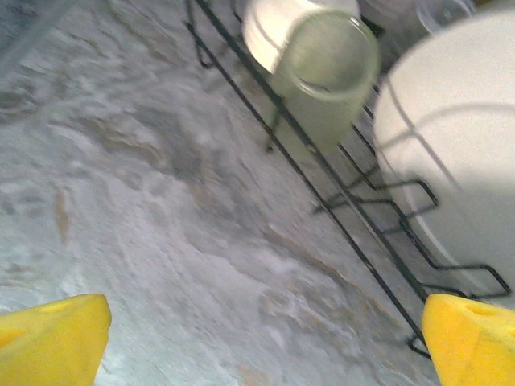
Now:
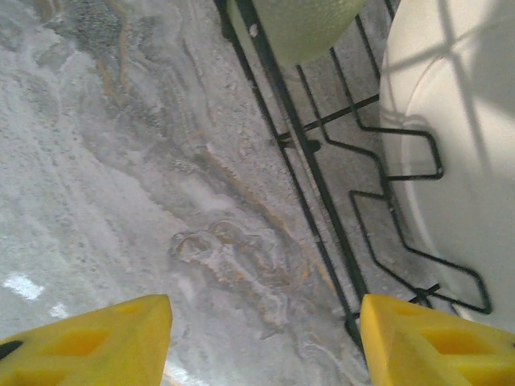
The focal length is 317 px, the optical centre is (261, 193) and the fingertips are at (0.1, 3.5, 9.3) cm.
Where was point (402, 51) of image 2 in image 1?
[385, 136]
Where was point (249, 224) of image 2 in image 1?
[312, 277]
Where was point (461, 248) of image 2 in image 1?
[470, 253]
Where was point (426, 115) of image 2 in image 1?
[414, 170]
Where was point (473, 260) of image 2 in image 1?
[482, 258]
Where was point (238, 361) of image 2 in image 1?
out of view
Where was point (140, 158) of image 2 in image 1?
[226, 243]
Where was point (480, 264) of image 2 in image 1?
[487, 259]
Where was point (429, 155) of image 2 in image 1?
[425, 193]
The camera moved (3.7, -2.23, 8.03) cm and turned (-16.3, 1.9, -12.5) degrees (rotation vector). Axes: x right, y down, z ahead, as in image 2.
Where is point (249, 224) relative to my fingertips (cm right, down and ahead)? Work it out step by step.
Match in image 1: (312, 277)
Lens distortion: small
Corrected for the turn = (312, 277) rotated by (16.3, -1.9, 12.5) degrees = (291, 193)
Disparity in x = 291 − 249 = 42 px
Pixels from centre = 291 − 261 = 30 px
Depth = (focal length × move right − pixels from centre × move ahead) ÷ disparity = (317 × 3.7 − 30 × 8.03) ÷ 42 = (1172.9 − 240.9) ÷ 42 = 932 ÷ 42 = 22.2 cm
Right of the camera = (x − centre x) × depth ÷ focal length = (249 − 261) × 22.2 ÷ 317 = -0.8 cm
Down from the camera = (y − centre y) × depth ÷ focal length = (224 − 193) × 22.2 ÷ 317 = 2.2 cm
Offset = (right, down, depth) − fingertips = (-0.8, 2.2, 22.2) − (0.1, 3.5, 9.3) = (-0.9, -1.3, 12.9) cm
Would the fingertips close on that exact spot? no
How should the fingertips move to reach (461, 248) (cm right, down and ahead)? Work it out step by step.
Match in image 1: (470, 253)
Lens distortion: small
Corrected for the turn = (470, 253) rotated by (16.3, -1.9, 12.5) degrees = (442, 203)
Disparity in y = 203 − 248 = -45 px
Pixels from centre = 203 − 193 = 10 px
Depth = (focal length × move down − pixels from centre × move ahead) ÷ disparity = (317 × (-2.23) − 10 × 8.03) ÷ (-45) = (-706.91 − 80.3) ÷ (-45) = -787.21 ÷ (-45) = 17.5 cm
Right of the camera ≈ 11.2 cm
Down from the camera ≈ 3.1 cm
Offset = (right, down, depth) − fingertips = (11.2, 3.1, 17.5) − (0.1, 3.5, 9.3) = (11.1, -0.4, 8.2) cm
Would the fingertips close on that exact spot? no
